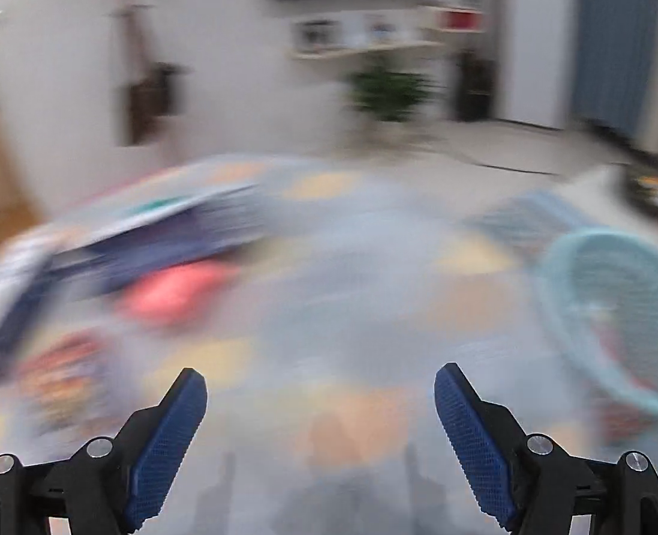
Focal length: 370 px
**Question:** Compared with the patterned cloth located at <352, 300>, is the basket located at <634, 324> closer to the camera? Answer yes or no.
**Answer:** no

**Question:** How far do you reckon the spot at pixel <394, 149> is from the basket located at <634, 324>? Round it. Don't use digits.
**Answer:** one hundred eighty centimetres

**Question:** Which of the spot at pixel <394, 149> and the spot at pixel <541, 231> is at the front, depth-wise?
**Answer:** the spot at pixel <541, 231>

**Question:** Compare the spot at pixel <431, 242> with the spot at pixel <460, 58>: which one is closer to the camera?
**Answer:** the spot at pixel <431, 242>

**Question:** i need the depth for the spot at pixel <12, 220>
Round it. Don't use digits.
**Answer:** two hundred eleven centimetres

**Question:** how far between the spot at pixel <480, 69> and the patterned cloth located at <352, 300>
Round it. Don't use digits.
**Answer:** two hundred sixty centimetres

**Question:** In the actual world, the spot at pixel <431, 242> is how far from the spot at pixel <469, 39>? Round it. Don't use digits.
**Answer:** two hundred fifty-five centimetres

